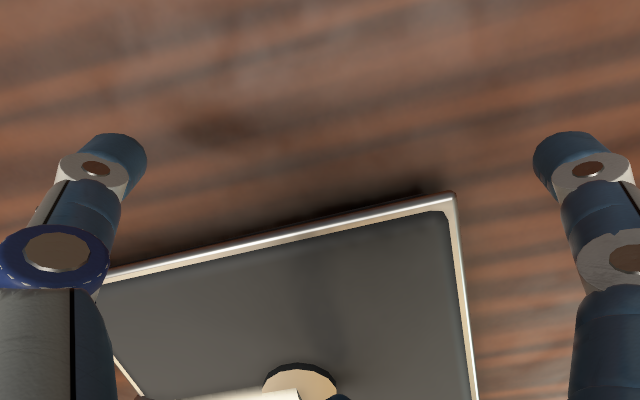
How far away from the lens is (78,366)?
0.053 metres

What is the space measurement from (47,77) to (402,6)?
14.1 cm

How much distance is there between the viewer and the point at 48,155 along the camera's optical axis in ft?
0.514

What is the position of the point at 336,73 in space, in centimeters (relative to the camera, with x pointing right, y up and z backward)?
(0.7, 5.0, -13.9)

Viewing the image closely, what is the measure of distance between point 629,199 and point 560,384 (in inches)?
7.97

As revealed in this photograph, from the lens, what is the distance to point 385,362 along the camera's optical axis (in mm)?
180

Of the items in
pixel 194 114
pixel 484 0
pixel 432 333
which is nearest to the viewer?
pixel 484 0

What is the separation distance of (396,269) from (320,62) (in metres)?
0.091

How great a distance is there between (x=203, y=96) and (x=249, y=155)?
30 millimetres

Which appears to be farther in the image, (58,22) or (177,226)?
(177,226)

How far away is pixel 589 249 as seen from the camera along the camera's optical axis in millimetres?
69

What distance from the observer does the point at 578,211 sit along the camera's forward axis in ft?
0.265

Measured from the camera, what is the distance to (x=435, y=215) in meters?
0.143

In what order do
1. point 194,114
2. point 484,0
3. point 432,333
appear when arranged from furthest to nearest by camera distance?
point 432,333 → point 194,114 → point 484,0

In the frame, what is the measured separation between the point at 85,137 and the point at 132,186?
0.218 feet

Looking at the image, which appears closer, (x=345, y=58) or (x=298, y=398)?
(x=345, y=58)

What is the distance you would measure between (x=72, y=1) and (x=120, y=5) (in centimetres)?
1.7

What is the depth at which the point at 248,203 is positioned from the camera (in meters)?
0.166

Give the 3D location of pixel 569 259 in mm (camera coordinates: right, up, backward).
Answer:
(125, -30, -177)

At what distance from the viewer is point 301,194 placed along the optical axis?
0.536 feet

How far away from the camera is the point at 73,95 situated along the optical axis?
145 mm

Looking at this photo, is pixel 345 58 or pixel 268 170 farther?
pixel 268 170

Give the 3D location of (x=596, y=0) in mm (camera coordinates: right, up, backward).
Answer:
(99, 71, -126)
